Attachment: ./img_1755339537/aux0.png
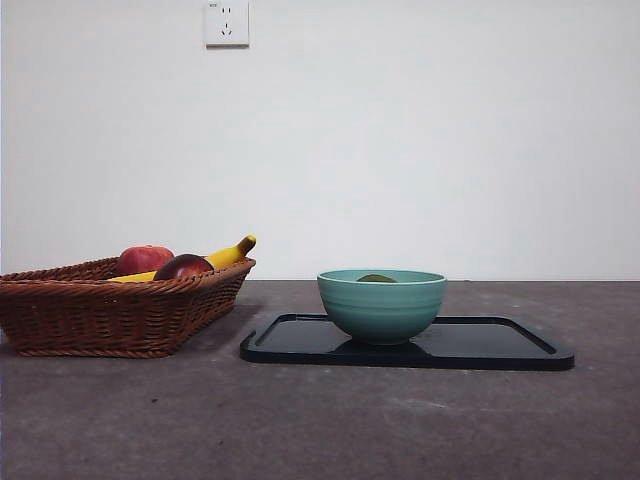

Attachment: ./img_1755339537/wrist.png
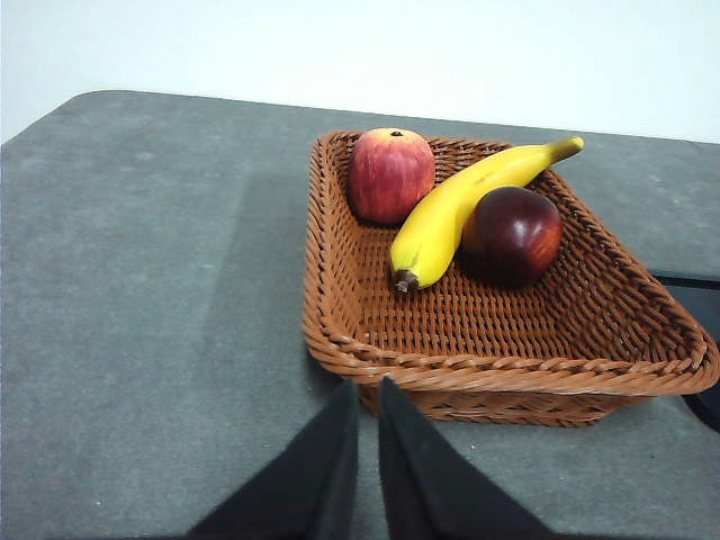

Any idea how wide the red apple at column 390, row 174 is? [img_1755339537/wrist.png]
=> 6.8cm
